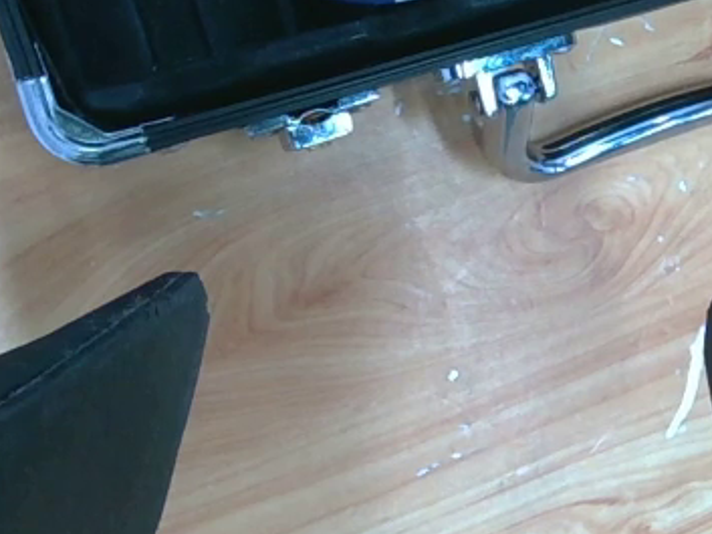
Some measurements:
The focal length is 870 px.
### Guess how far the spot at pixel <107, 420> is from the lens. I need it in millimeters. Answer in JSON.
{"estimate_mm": 116}

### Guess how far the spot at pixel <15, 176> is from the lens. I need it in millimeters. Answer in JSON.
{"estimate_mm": 198}

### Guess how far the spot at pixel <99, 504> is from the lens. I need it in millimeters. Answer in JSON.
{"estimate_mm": 115}

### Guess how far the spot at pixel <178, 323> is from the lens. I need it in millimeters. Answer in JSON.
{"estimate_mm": 142}

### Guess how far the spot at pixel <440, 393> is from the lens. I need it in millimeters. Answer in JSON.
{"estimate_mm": 228}

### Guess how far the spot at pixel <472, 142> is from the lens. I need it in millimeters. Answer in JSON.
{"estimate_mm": 222}

